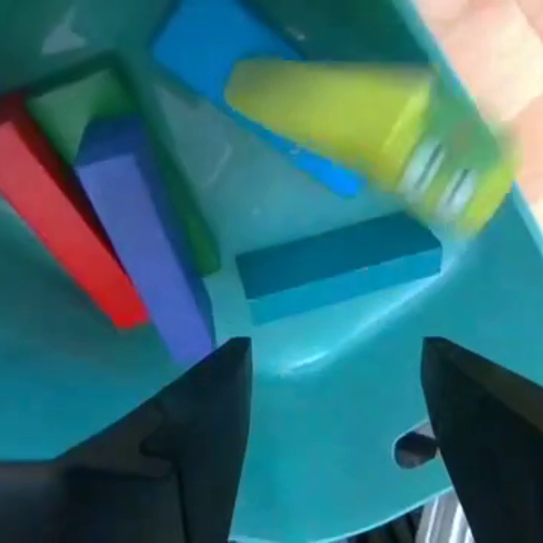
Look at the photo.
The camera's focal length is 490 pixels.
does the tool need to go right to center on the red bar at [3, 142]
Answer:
No.
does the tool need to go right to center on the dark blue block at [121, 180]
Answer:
No.
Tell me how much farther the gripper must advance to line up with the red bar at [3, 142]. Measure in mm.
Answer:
26
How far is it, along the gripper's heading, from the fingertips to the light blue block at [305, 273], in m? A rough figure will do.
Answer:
0.07
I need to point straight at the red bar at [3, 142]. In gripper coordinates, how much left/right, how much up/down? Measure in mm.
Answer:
left by 80, up by 46
